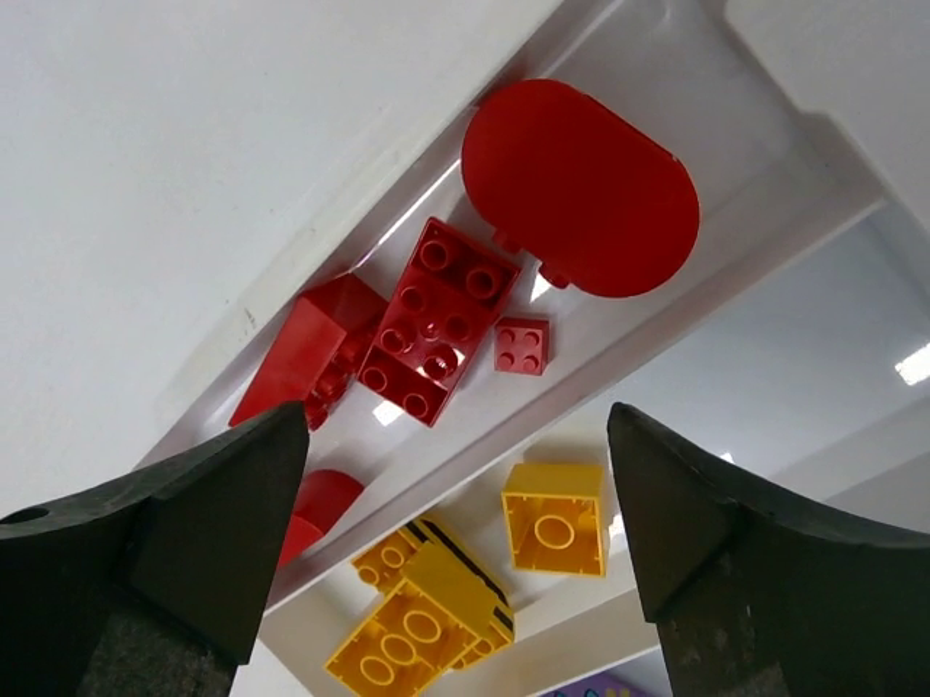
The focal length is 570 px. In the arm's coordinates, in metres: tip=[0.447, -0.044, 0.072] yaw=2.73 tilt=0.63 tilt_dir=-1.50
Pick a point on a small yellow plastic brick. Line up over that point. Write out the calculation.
Small yellow plastic brick: pixel (554, 501)
Spot straight below the gripper: (501, 364)
Error right in the image ≈ 0.021 m
Error up in the image ≈ -0.043 m
Image right, in the arm's axes = (cos(yaw), sin(yaw)) = (cos(2.73), sin(2.73)) = (-0.916, 0.400)
Image up, in the arm's axes = (-sin(yaw), cos(yaw)) = (-0.400, -0.916)
Move = error right · image right + error up · image up = 0.021 · (-0.916, 0.400) + (-0.043) · (-0.400, -0.916) = (-0.002, 0.048) m
Goal = tip + move = (0.447, -0.044) + (-0.002, 0.048) = (0.445, 0.004) m
Distance to move = √((-0.002)² + 0.048²) = 0.048 m
Lined up already (within 0.02 m)? 0.048 ≥ 0.02, so no
